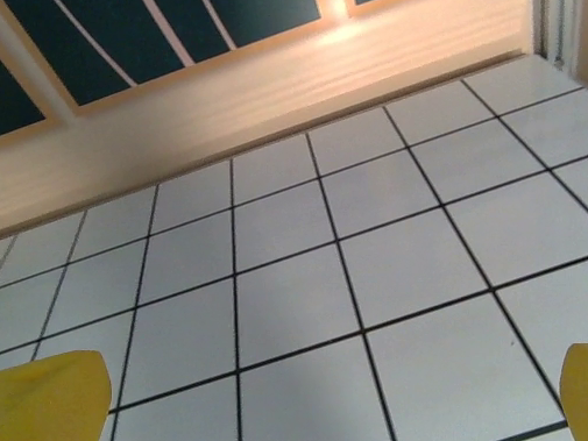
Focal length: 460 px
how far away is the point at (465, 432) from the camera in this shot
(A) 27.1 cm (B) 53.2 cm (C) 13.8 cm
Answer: A
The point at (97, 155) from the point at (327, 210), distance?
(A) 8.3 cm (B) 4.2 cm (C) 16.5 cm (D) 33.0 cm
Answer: D
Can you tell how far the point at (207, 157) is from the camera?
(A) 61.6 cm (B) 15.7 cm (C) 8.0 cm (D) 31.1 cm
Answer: A
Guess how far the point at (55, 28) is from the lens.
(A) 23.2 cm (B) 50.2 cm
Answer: B
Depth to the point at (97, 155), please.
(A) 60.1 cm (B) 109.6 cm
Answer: A
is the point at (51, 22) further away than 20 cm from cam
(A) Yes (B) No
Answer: A
